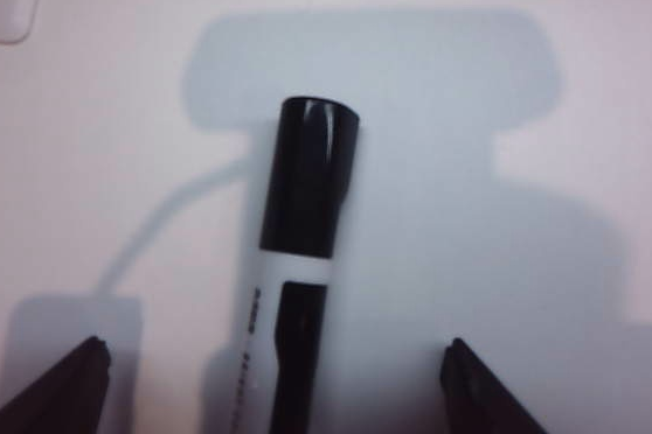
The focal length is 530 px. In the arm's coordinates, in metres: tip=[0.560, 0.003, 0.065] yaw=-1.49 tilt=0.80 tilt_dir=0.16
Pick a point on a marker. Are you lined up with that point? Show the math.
Marker: at (300, 259)
Spot straight below the gripper: (281, 357)
Offset right in the image ≈ 0.002 m
Offset up in the image ≈ 0.018 m
Image right, in the arm's axes = (cos(yaw), sin(yaw)) = (cos(-1.49), sin(-1.49)) = (0.081, -0.997)
Image up, in the arm's axes = (-sin(yaw), cos(yaw)) = (0.997, 0.081)
Move = offset right · image right + offset up · image up = 0.002 · (0.081, -0.997) + 0.018 · (0.997, 0.081) = (0.018, -0.001) m
New position = tip + move = (0.560, 0.003) + (0.018, -0.001) = (0.578, 0.002) m
Distance to move = √(0.018² + (-0.001)²) = 0.018 m
Lined up (within 0.02 m)? 0.018 < 0.02, so yes
